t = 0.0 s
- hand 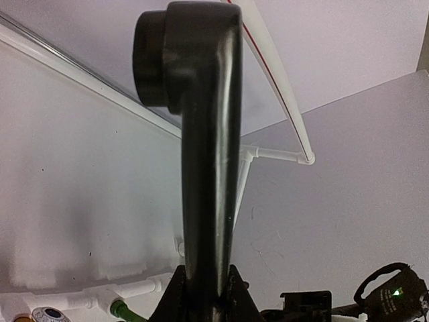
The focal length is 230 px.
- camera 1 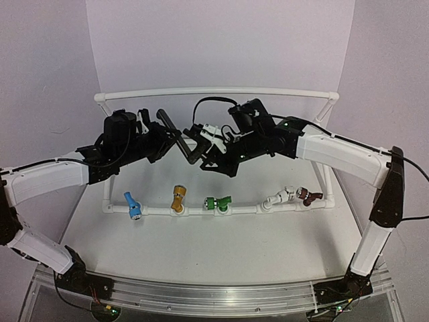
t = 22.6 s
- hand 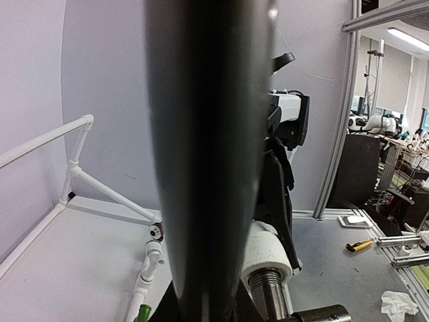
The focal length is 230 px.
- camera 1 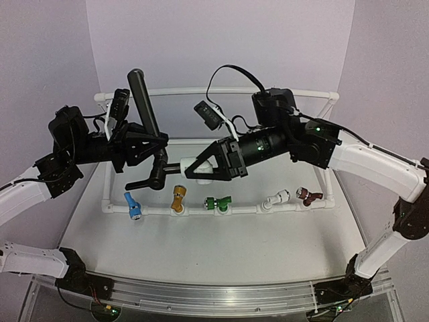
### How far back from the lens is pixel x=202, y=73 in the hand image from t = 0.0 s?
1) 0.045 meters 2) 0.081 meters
1) 0.045 meters

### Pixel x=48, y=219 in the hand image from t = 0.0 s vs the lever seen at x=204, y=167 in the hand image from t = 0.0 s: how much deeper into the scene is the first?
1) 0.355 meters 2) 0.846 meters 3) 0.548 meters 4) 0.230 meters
4) 0.230 meters

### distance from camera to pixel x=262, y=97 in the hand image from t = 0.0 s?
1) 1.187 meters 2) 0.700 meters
2) 0.700 meters

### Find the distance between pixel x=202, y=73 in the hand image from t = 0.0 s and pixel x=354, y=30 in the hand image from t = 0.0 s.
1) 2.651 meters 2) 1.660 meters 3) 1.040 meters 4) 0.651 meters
4) 0.651 meters

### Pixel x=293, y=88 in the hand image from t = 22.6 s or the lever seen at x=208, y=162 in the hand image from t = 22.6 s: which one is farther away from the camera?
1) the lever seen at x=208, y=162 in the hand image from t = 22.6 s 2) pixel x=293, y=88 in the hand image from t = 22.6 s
2) pixel x=293, y=88 in the hand image from t = 22.6 s

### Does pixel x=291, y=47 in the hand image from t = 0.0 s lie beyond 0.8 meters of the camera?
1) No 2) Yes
1) No

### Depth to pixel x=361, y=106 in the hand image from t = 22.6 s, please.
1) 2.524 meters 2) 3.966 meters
1) 2.524 meters

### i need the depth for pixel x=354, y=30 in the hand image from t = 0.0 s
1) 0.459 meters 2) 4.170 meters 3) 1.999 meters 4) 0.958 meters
1) 0.459 meters

